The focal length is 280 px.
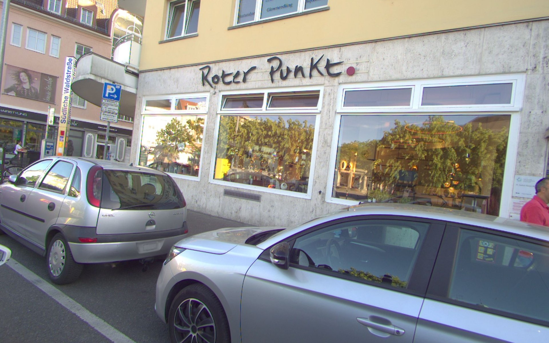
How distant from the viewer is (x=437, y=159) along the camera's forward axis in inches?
396

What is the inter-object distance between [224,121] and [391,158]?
44.7 ft

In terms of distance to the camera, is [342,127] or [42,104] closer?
[342,127]

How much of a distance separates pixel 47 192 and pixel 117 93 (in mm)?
4803

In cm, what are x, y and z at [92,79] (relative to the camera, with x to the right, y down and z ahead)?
(-588, -307, 907)

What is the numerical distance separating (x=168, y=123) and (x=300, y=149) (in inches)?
224

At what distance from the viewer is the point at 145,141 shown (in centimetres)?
1030

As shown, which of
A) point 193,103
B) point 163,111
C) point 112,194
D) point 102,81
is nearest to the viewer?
point 112,194

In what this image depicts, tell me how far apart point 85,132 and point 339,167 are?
24837mm

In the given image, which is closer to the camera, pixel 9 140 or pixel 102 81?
pixel 102 81

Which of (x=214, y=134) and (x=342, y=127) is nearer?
(x=342, y=127)

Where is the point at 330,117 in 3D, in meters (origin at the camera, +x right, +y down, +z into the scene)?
(1.24, -1.35, 6.45)

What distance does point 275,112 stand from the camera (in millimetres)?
7163

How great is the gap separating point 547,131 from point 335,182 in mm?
3678

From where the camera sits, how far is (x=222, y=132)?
8487 mm

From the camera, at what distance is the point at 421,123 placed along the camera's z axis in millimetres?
6353

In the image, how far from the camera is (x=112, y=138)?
26377 millimetres

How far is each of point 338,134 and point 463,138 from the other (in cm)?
855

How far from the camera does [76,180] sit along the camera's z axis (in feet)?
11.0

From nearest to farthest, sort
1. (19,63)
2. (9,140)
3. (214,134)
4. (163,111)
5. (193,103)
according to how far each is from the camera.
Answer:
(214,134)
(163,111)
(193,103)
(19,63)
(9,140)

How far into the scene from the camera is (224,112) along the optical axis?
806cm

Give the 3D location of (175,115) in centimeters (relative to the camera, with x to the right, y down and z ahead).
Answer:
(-325, -199, 918)

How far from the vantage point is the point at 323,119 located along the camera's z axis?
21.4 ft
